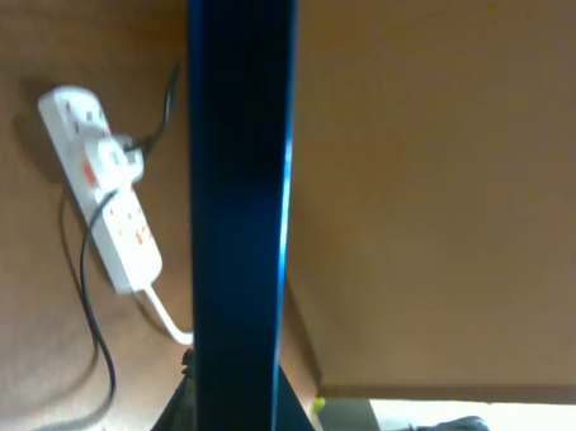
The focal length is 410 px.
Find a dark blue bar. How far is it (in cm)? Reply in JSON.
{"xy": [241, 31], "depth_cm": 5.0}
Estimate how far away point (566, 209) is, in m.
0.556
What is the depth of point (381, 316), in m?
0.724
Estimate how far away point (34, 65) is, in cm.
40.3
